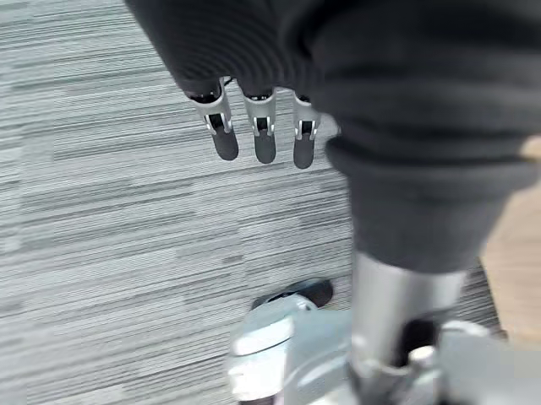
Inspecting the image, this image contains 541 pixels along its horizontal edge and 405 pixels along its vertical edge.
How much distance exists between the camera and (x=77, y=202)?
1.971ft

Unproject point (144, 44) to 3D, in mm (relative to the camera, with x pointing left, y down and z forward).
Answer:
(365, -485, 739)

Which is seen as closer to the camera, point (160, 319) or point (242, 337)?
point (242, 337)

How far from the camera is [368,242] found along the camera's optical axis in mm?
86

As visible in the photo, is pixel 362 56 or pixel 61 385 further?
pixel 61 385

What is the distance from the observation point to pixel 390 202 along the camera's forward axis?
69mm

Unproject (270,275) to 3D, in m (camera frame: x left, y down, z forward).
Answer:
(0.012, 0.129, 0.590)

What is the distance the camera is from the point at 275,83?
3.11 inches

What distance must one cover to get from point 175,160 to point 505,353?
67.2 centimetres

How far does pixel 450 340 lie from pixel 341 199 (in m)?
0.566

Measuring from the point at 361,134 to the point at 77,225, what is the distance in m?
0.696

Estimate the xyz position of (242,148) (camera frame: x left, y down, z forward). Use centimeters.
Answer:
(8.7, -17.9, 67.5)

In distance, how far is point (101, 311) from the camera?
543mm

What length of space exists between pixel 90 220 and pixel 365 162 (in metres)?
0.683

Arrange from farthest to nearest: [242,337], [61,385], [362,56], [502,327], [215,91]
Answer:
1. [502,327]
2. [61,385]
3. [242,337]
4. [215,91]
5. [362,56]

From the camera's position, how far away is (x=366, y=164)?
0.066m

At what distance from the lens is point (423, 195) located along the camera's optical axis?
62mm

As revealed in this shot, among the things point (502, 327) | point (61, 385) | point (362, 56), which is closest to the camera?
point (362, 56)

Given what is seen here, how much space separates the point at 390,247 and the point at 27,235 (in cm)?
75.3

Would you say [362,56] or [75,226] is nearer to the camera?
[362,56]

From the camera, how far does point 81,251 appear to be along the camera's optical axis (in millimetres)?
572

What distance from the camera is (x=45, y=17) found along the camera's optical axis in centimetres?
73.8

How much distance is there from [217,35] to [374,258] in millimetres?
78
